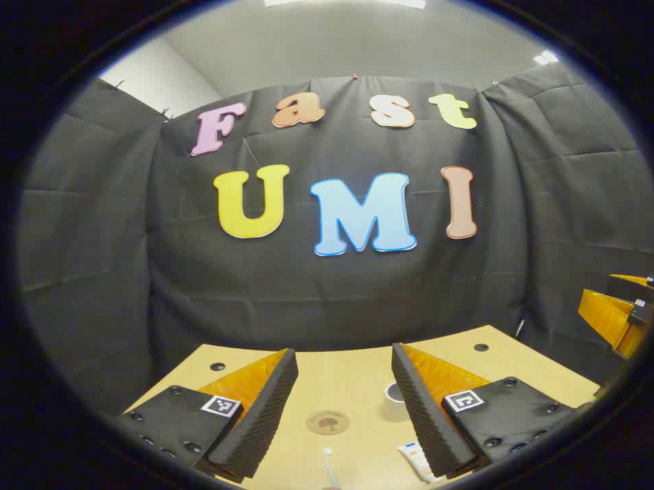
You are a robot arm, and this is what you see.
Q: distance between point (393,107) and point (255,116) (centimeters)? 72.8 centimeters
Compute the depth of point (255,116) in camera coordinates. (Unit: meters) 0.915 meters
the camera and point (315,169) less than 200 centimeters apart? Yes
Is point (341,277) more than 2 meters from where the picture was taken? No
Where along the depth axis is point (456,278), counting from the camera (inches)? 32.1 inches
